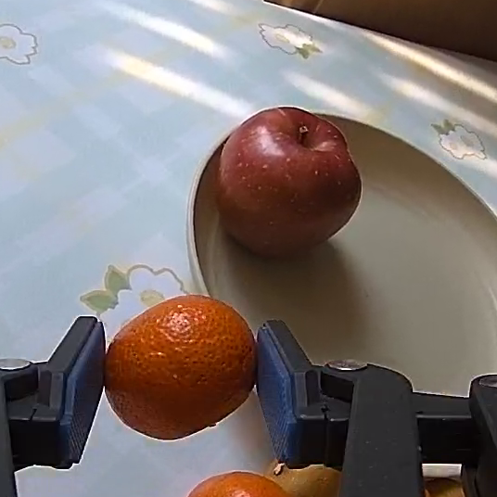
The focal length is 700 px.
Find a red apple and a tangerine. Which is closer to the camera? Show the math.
Red apple: pixel (284, 172), depth ~ 27.1 cm
Tangerine: pixel (181, 364), depth ~ 14.5 cm
Comparison: 14.5 < 27.1
Closer: tangerine
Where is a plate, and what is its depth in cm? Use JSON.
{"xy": [423, 289], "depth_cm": 33.4}
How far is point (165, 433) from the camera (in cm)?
15.0
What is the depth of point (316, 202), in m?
0.274
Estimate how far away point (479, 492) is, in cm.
8.2
